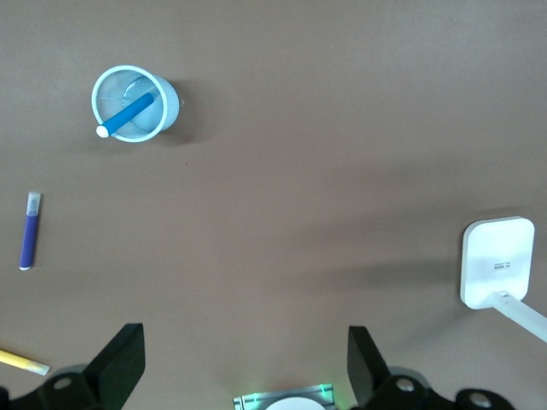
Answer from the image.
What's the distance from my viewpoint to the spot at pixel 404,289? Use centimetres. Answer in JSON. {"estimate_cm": 62.5}
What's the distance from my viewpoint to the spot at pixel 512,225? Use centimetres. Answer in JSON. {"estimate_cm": 58.6}
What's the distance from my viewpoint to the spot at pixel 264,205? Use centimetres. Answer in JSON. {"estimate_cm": 56.7}
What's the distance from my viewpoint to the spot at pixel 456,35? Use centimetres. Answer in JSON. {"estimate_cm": 51.5}
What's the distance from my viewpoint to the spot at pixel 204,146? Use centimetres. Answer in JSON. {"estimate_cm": 53.5}
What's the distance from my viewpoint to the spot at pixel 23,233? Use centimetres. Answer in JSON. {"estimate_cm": 55.0}
